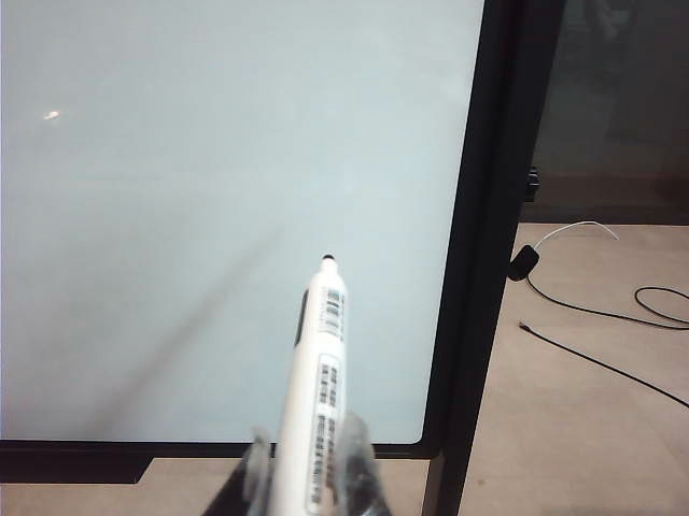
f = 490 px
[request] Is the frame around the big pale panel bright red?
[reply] No, the frame is black.
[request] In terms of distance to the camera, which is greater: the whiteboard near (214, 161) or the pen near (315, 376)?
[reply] The whiteboard.
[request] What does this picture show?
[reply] A gripper holding a white marker up to a black-framed pale panel, with loose cables on the floor to the right.
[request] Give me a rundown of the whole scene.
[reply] A gripper at the bottom edge holds a white marker with its dark tip pointing up, in front of a large pale panel with a black frame. To the right of the frame, black cables and a thin white one lie on a beige floor. A dark area fills the upper right.
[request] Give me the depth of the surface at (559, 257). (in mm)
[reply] Around 2280 millimeters.
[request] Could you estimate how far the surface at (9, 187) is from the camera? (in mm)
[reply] Around 286 millimeters.
